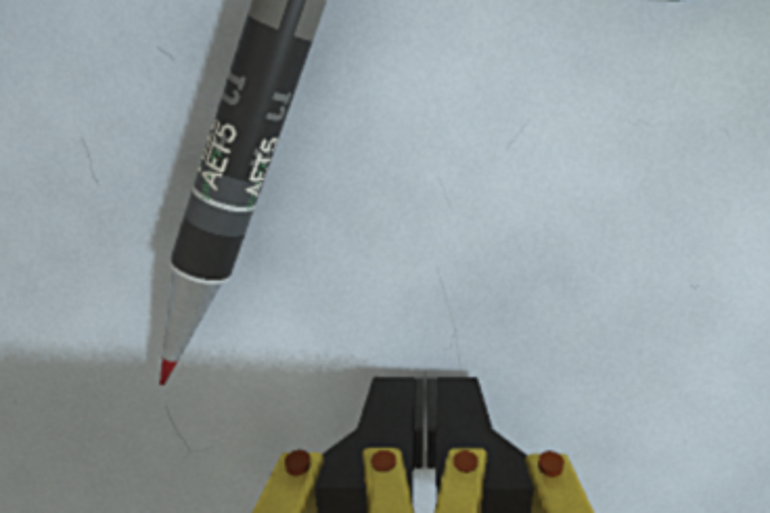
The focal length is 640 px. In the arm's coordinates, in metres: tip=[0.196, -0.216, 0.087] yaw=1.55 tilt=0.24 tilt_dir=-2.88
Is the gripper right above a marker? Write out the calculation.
Marker: pixel (247, 124)
Going straight down, the gripper lands at: (426, 391)
Offset right in the picture ≈ -0.032 m
Offset up in the picture ≈ 0.058 m
Picture right, in the arm's axes = (cos(yaw), sin(yaw)) = (cos(1.55), sin(1.55)) = (0.021, 1.000)
Picture up, in the arm's axes = (-sin(yaw), cos(yaw)) = (-1.000, 0.021)
Move = offset right · picture right + offset up · picture up = -0.032 · (0.021, 1.000) + 0.058 · (-1.000, 0.021) = (-0.059, -0.031) m
Goal = tip + move = (0.196, -0.216) + (-0.059, -0.031) = (0.137, -0.247) m
Distance to move = √((-0.059)² + (-0.031)²) = 0.067 m
Lined up (within 0.02 m)? 0.067 ≥ 0.02, so no
